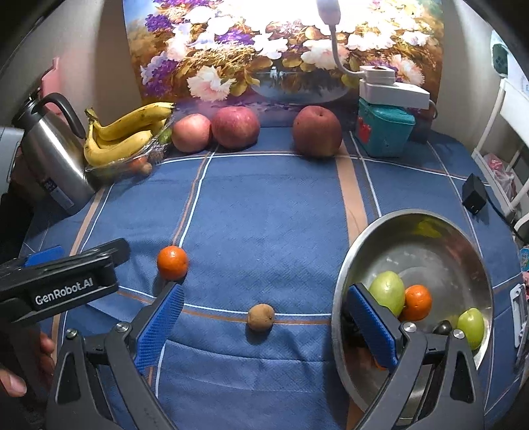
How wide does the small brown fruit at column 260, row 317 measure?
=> 0.025 metres
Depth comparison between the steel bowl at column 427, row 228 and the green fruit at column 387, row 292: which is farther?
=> the steel bowl
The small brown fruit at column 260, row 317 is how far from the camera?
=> 0.163 metres
